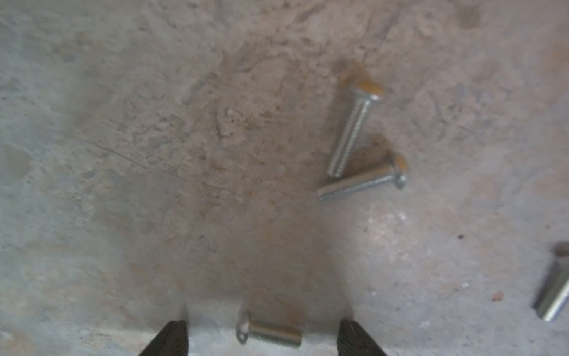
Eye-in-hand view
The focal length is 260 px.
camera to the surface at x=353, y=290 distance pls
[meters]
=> 0.088 m.
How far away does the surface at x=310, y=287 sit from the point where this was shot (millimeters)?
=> 87 mm.
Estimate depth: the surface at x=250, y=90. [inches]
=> 2.7 in.
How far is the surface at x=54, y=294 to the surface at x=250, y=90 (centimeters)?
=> 9.9 cm.
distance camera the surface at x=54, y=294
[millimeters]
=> 88 mm.
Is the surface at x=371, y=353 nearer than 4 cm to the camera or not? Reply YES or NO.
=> NO.
